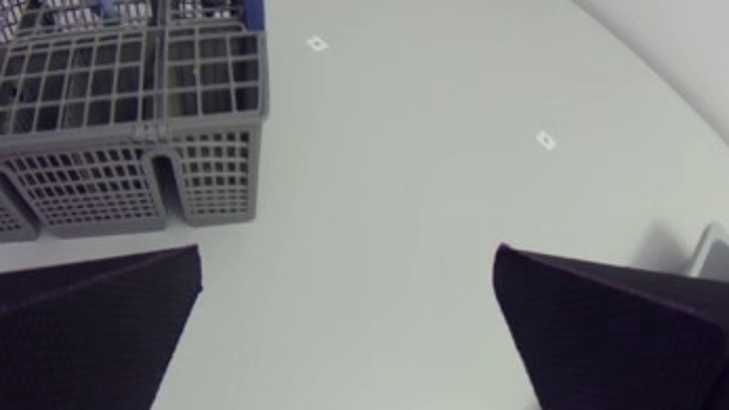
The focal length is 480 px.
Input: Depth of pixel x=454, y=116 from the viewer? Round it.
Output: Pixel x=454, y=116 sits about 16 in away.
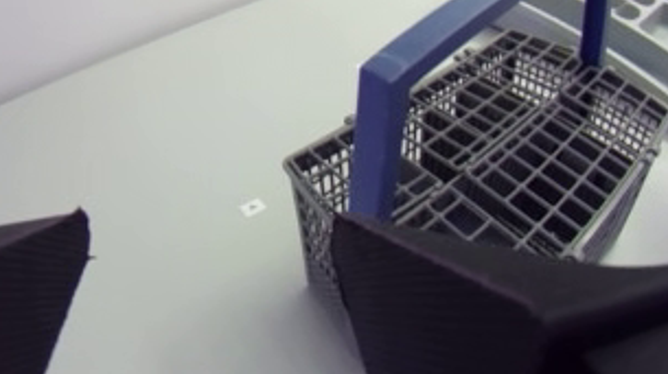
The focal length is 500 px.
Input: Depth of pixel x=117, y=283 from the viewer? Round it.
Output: Pixel x=117, y=283 sits about 14 in away.
